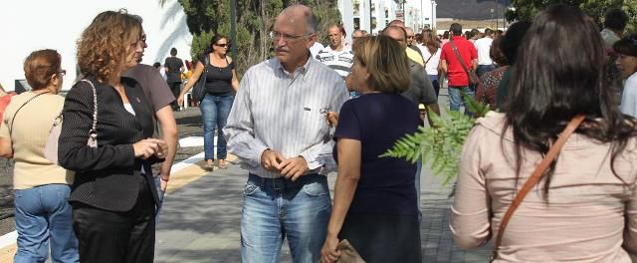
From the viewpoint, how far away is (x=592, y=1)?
29250 millimetres

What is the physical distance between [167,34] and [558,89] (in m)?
29.8

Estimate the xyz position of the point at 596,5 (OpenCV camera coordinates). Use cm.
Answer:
(748, -338, 2936)

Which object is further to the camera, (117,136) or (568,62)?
(117,136)

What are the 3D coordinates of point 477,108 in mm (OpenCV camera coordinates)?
(473, -70, 3258)

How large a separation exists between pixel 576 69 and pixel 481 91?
379 cm

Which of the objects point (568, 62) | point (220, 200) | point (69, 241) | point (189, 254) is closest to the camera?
point (568, 62)

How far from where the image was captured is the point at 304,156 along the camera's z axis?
5.09 meters

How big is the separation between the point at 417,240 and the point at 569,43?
6.66 feet

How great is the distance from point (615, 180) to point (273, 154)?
234 cm

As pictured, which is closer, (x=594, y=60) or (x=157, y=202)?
(x=594, y=60)

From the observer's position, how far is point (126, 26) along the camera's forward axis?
489 centimetres

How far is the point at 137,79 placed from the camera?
213 inches

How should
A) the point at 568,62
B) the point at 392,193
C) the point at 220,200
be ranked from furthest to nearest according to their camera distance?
the point at 220,200, the point at 392,193, the point at 568,62

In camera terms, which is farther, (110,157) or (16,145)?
(16,145)

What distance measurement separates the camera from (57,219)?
6035mm

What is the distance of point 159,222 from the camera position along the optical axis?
998 centimetres

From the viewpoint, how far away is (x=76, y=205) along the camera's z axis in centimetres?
484

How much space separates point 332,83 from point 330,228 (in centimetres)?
92

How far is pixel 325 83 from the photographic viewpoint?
5.25 m

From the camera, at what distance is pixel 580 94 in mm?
2869

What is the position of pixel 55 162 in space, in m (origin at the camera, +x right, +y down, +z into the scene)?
(-1.19, 0.14, 4.93)

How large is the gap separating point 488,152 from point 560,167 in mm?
195
